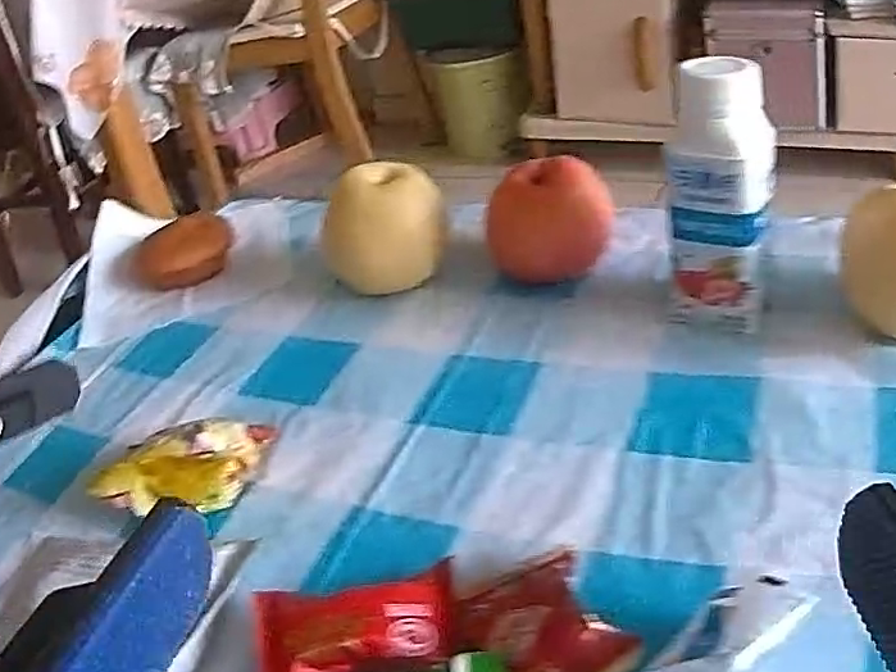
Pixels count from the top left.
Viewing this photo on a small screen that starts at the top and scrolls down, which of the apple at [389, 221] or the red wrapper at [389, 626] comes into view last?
the red wrapper
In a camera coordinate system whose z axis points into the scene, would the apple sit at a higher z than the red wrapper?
yes
